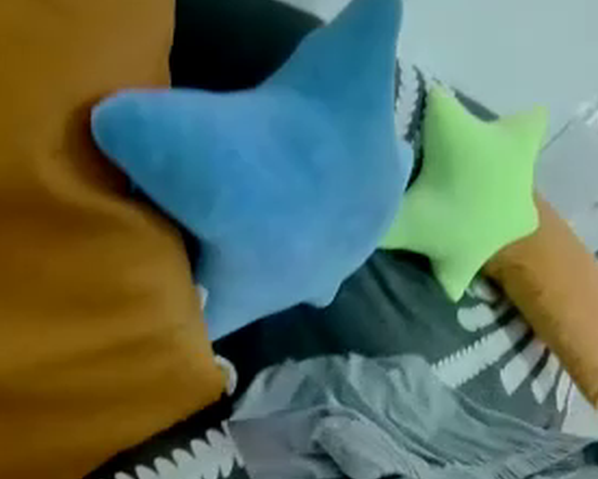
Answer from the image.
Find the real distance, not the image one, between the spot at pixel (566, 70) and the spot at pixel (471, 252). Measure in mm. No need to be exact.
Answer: Approx. 712 mm
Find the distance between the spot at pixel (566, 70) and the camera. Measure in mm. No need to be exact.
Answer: Approx. 744 mm
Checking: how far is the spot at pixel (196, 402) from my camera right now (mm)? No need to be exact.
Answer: Approx. 283 mm
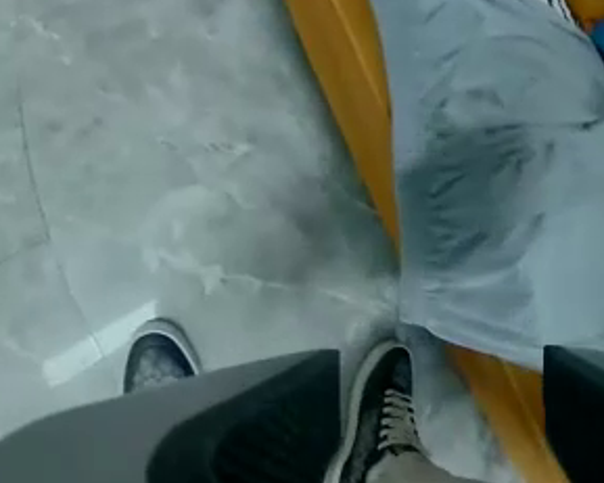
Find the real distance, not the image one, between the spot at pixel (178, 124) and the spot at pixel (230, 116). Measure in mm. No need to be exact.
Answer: Approx. 83 mm
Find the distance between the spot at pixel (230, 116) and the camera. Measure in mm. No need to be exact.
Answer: Approx. 529 mm
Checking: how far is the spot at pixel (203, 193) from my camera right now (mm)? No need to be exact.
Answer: Approx. 504 mm
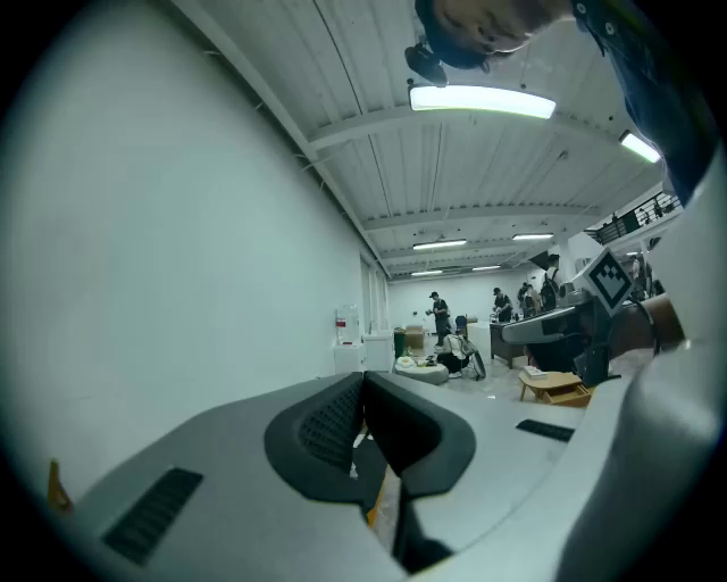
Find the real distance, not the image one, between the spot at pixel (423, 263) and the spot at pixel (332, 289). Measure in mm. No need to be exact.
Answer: Approx. 3466 mm
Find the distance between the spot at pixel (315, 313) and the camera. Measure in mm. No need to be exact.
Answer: Approx. 1740 mm
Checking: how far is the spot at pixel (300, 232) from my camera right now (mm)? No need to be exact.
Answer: Approx. 1614 mm
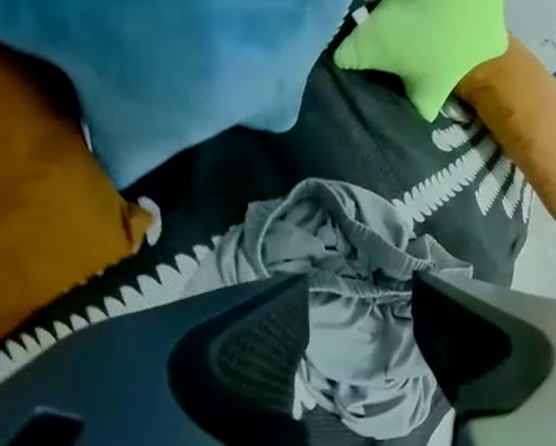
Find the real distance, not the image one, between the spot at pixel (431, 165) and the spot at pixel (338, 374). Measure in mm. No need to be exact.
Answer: Approx. 346 mm
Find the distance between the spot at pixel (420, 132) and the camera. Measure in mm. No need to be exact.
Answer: Approx. 351 mm
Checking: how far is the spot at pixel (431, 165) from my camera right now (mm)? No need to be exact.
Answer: Approx. 345 mm
